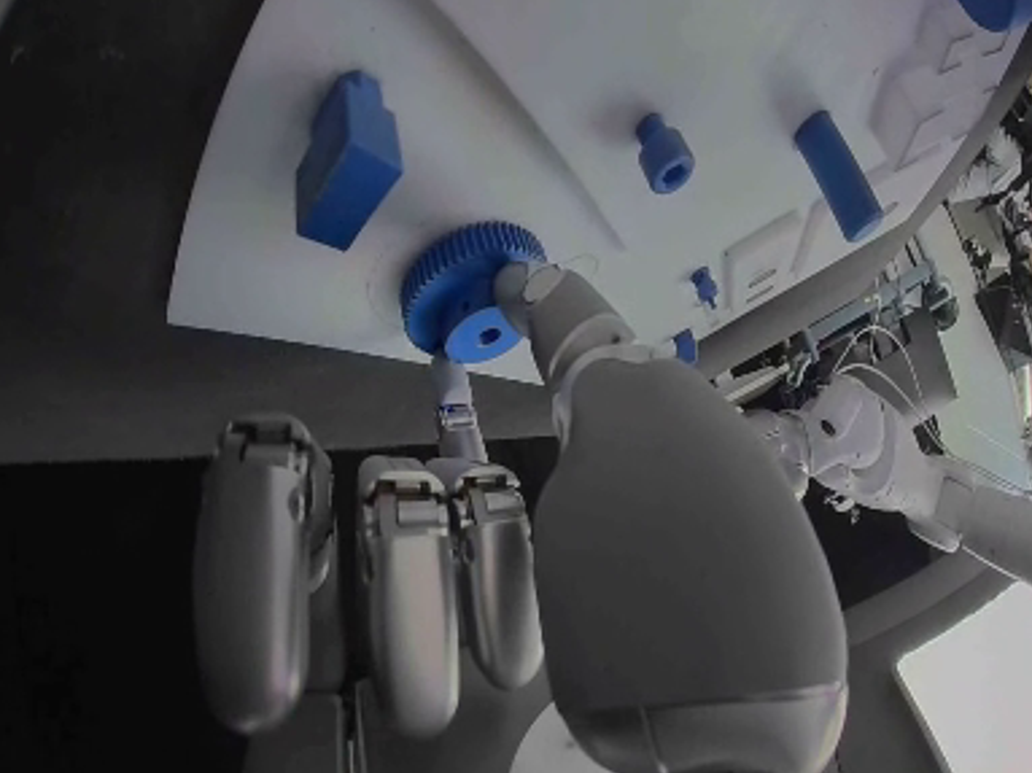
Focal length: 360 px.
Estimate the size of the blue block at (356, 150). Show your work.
Real size ≈ 3.0 cm
Edge pixels: (325, 244), (379, 83)
Apparent size = √((379 − 325)² + (244 − 83)²) = 170 px
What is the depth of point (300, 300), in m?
0.108
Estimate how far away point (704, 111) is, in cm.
8.3
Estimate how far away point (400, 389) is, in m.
0.213
